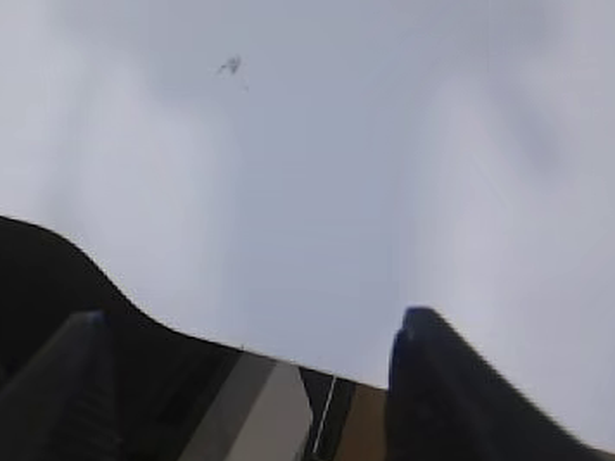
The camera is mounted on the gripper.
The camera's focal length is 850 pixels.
Estimate the camera's range to pixel (83, 182). (Unit: centimeters) approximately 30.1 cm
Estimate the camera's range to pixel (434, 180). (Unit: centimeters) approximately 28.9 cm
Estimate the camera's range to pixel (289, 237). (Unit: centimeters) approximately 29.7 cm
Estimate the camera's range to pixel (379, 90). (Unit: centimeters) approximately 28.6 cm
Estimate the camera's range to pixel (318, 154). (Unit: centimeters) approximately 29.2 cm
Estimate the camera's range to pixel (541, 83). (Unit: centimeters) approximately 28.0 cm
What's the range from the camera to pixel (496, 206)? (Unit: centimeters) approximately 28.8 cm
